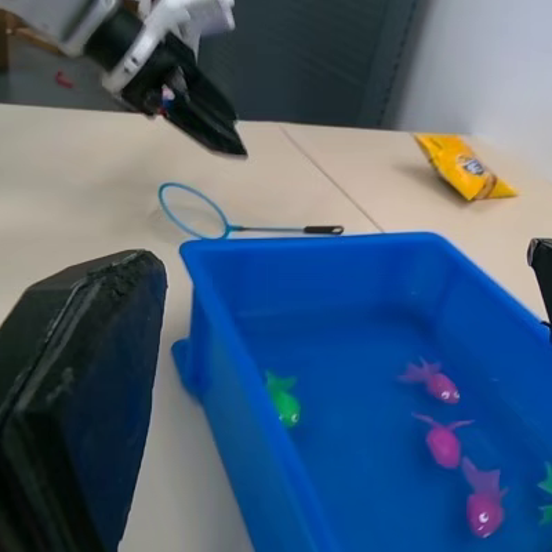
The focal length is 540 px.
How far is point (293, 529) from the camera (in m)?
0.187
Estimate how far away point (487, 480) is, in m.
0.276
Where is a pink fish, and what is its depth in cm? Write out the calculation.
Pixel: (483, 504)
Edges: (483, 470), (491, 535)
Span in pixels = sqrt((491 - 483)^2 + (535 - 470)^2) = 65 px
Real span ≈ 3.3 cm
Depth = focal length * real span / span in pixels = 540 * 3.3 / 65 = 27.4 cm
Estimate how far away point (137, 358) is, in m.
0.080
